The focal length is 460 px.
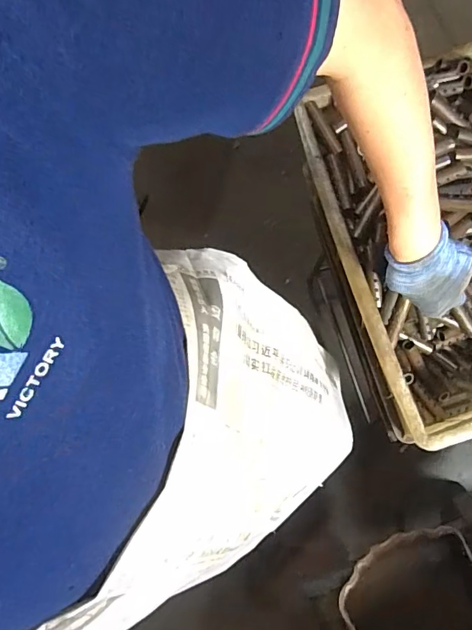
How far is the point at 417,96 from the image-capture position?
29.4 centimetres

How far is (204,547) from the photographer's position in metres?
0.364

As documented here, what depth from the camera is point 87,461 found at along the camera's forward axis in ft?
0.775

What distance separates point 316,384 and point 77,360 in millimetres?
364

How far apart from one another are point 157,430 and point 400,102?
0.252 meters

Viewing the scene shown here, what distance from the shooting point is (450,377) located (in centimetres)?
60.1

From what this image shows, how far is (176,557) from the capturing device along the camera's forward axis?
0.339 meters

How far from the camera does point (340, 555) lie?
45.43 inches

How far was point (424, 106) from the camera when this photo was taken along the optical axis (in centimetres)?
30.3

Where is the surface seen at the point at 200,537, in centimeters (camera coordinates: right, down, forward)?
(-2.0, 16.2, 34.9)

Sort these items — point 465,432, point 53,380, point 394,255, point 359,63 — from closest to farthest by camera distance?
point 53,380
point 359,63
point 394,255
point 465,432

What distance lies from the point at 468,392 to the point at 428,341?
0.110m

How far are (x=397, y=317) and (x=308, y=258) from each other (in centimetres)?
97.4

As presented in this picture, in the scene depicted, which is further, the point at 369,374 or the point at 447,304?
the point at 369,374

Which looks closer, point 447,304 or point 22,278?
point 22,278

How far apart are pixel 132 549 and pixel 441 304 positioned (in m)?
0.343

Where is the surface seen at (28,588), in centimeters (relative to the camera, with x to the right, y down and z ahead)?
(-9.4, 13.2, 25.0)

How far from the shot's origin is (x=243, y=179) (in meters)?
1.471

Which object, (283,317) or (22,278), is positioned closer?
(22,278)

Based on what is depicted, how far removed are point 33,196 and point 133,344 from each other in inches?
3.27

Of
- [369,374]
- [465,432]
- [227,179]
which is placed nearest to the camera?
[465,432]

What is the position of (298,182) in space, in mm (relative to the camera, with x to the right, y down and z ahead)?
(215, -414, 1442)

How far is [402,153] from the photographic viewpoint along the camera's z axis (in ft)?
1.034
